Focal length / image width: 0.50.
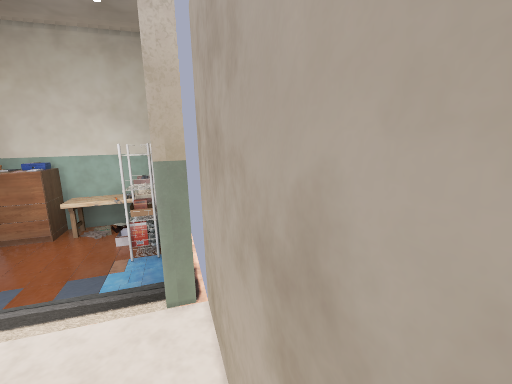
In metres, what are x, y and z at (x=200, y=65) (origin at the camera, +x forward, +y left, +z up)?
(1.256, 0.265, 0.605)

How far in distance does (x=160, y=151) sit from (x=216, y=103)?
2.707 feet

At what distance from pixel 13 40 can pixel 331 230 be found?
4.503 meters

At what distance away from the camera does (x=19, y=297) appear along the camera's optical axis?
198.0cm

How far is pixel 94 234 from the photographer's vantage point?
11.009ft

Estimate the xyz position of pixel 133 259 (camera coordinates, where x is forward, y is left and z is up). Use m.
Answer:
(2.556, 1.192, -0.657)

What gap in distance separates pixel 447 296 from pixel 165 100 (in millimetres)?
1680

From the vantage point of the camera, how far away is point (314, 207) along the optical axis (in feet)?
1.094

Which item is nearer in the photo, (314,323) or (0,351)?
(314,323)

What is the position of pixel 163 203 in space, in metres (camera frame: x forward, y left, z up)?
(1.677, 0.590, -0.073)

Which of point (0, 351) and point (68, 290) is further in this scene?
point (68, 290)

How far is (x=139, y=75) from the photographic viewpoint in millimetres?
3589

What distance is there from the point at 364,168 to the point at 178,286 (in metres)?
1.805

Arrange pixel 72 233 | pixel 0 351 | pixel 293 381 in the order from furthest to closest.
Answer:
1. pixel 72 233
2. pixel 0 351
3. pixel 293 381

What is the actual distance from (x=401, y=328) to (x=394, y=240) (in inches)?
2.85

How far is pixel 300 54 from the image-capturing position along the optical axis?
33.6cm

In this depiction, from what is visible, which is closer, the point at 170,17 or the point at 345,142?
the point at 345,142

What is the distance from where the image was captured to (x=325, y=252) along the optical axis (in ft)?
1.040

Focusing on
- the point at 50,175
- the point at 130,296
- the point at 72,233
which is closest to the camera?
the point at 130,296

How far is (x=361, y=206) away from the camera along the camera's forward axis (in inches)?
9.81

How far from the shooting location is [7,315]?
1.761 meters

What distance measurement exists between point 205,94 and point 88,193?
3.258 meters

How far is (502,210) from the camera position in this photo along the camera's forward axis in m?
0.142
